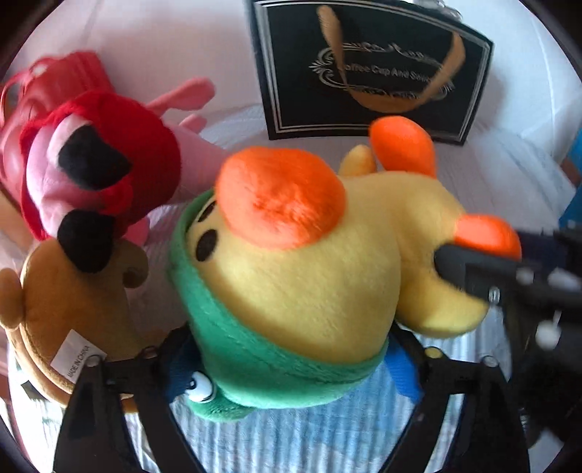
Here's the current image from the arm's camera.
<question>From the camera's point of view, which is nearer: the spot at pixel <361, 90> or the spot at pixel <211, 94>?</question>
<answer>the spot at pixel <211, 94></answer>
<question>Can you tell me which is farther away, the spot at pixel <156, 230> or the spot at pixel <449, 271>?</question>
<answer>the spot at pixel <156, 230></answer>
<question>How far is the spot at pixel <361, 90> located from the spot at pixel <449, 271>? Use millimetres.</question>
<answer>187 mm</answer>
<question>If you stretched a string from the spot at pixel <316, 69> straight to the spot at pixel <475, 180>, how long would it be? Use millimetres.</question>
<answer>219 mm</answer>
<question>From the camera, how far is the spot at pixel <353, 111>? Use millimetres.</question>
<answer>189 mm</answer>
